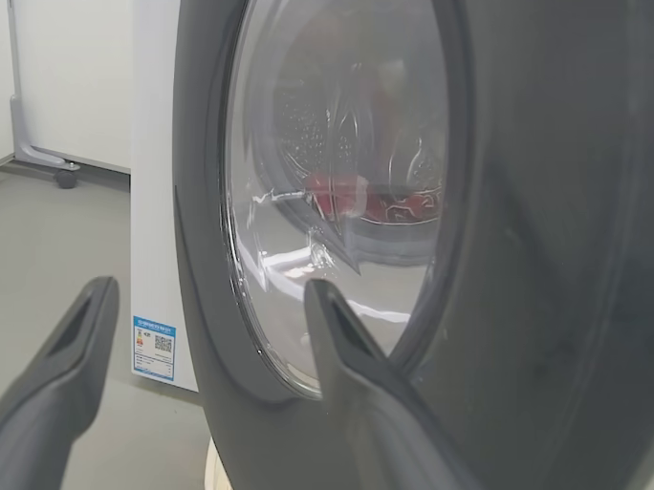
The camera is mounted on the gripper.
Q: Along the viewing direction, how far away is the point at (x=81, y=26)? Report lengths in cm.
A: 86.5 cm.
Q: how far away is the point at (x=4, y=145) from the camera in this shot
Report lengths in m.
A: 0.955 m.
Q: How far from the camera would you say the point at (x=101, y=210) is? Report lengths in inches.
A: 41.6 in.
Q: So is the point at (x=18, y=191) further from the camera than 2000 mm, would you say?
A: No.
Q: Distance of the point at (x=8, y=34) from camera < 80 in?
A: Yes.
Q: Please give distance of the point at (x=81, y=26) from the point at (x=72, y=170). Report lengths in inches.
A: 14.0 in.
